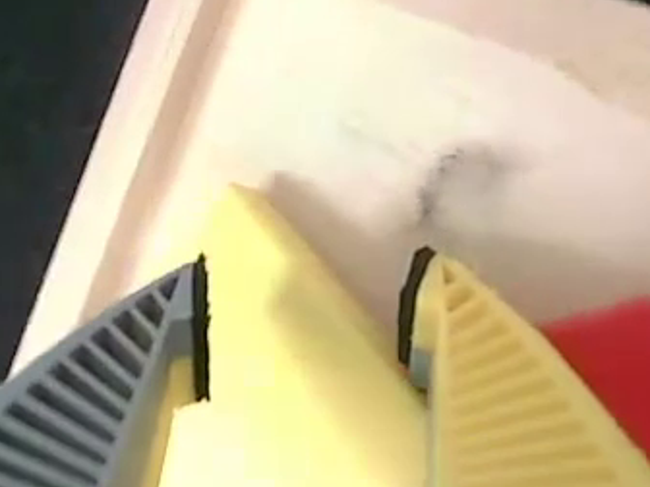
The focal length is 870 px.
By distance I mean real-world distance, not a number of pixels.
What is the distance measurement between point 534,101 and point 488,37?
1.2cm

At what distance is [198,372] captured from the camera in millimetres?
122

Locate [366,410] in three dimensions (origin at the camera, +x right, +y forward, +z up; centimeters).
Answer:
(0.6, 13.9, -2.6)

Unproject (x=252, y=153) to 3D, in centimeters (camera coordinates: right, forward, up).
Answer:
(-1.3, 15.7, 1.6)

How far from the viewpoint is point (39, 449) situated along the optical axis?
91mm

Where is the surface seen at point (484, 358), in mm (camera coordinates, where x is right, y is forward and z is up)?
(20, 111, -14)

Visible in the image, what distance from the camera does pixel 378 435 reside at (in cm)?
13.9

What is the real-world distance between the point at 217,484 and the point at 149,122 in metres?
0.07

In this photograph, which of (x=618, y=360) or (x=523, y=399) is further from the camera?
(x=618, y=360)

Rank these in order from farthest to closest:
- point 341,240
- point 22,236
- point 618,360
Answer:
point 22,236 → point 341,240 → point 618,360

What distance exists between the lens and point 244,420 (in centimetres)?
15.3

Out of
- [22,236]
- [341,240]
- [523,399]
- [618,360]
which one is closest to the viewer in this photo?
[523,399]

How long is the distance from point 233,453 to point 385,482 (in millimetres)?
30

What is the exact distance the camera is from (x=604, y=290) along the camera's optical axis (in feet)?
0.43

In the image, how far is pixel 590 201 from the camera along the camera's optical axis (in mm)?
131

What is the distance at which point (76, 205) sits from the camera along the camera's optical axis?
166 mm

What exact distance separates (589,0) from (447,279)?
4.5 centimetres

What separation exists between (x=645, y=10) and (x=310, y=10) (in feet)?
0.18

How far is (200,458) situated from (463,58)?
0.08m

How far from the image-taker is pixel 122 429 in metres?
0.10

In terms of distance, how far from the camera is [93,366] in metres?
0.11

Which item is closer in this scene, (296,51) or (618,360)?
(618,360)
